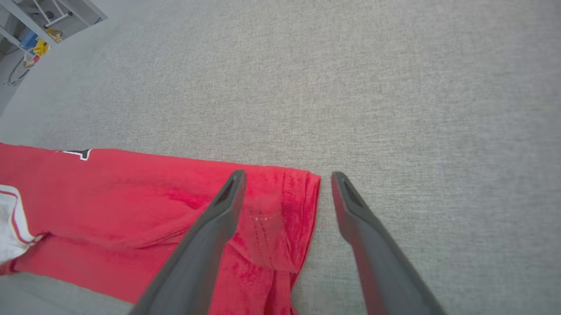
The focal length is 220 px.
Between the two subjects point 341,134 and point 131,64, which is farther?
point 131,64

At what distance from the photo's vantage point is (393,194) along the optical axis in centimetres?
13.8

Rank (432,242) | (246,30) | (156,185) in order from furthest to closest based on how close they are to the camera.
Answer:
(246,30) > (156,185) > (432,242)

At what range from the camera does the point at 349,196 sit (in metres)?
0.089

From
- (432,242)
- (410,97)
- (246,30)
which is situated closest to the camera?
(432,242)

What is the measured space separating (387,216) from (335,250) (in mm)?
40

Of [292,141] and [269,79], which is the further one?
[269,79]

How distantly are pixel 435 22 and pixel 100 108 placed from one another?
0.374 meters

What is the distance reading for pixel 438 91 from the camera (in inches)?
5.91

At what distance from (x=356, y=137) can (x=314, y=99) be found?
4.7cm

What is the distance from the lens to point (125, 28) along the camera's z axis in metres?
0.342

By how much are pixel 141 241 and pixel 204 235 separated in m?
0.140

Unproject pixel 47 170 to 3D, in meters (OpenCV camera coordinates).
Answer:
(-0.267, 0.017, 0.235)

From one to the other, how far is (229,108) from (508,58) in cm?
21.8

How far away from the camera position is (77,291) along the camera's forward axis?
19.0 centimetres

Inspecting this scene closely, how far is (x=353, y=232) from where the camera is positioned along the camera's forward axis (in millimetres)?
78

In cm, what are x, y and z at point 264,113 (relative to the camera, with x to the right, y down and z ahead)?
(-1.3, -3.6, 18.6)

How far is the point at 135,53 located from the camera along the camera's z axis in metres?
0.290

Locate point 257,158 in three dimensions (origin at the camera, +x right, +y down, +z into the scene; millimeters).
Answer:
(-18, 2, 175)

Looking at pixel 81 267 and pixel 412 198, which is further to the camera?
pixel 81 267

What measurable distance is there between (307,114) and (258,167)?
0.190ft

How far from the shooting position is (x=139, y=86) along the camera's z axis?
25.5 centimetres

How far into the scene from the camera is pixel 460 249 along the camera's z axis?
120 mm
